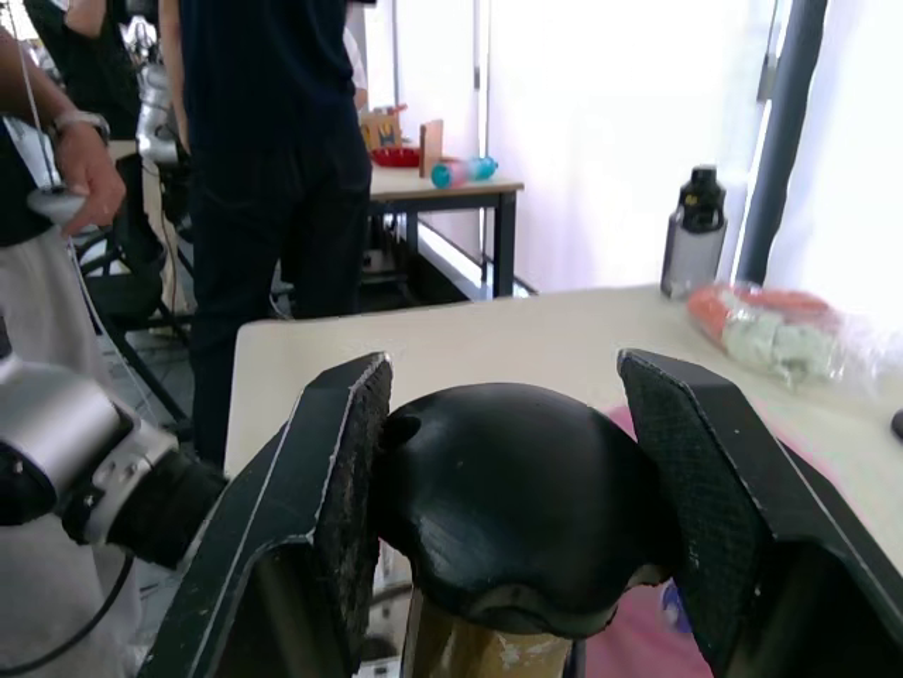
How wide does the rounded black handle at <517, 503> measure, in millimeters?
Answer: 42
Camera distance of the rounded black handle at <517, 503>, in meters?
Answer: 0.069
